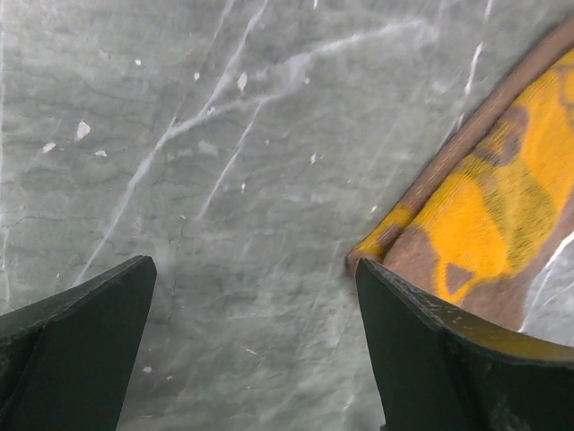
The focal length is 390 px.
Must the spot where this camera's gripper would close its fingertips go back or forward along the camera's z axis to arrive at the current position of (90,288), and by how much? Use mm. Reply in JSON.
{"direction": "back", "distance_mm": 46}

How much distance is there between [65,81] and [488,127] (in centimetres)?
21.5

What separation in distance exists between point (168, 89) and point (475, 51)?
0.181 m

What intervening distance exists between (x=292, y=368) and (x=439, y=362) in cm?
13.3

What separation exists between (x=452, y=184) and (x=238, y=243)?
11.4cm

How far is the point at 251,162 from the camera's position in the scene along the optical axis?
0.566ft

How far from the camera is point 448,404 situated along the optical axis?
7.5 centimetres

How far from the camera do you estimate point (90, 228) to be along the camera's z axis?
0.475ft

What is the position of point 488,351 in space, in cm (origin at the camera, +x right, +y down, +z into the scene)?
(3.3, 2.2, 6.4)

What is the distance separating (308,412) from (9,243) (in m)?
0.166

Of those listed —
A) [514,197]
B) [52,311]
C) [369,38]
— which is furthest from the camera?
[514,197]

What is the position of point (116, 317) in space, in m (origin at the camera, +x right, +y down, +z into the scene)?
(-0.050, 0.030, 0.111)

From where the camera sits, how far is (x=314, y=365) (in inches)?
8.12

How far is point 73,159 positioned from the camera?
0.456 ft

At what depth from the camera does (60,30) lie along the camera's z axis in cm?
13.1

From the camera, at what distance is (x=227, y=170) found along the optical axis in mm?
168

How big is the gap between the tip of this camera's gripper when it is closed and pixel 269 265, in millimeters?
36

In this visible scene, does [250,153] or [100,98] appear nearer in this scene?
[100,98]

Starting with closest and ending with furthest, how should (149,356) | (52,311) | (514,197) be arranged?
(52,311) → (149,356) → (514,197)

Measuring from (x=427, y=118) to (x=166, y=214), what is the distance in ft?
0.497

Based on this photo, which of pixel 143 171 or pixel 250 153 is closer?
pixel 143 171

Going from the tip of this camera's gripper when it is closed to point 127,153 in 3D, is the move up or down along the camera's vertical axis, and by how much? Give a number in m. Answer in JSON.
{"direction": "up", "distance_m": 0.042}

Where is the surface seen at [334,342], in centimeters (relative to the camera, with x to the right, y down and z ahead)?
(2.6, 6.9, 21.1)

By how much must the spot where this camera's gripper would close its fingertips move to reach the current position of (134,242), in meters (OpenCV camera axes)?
(-0.049, -0.007, 0.005)

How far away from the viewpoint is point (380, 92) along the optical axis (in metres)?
0.201

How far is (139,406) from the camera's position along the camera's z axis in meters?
0.164

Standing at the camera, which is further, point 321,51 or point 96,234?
point 321,51
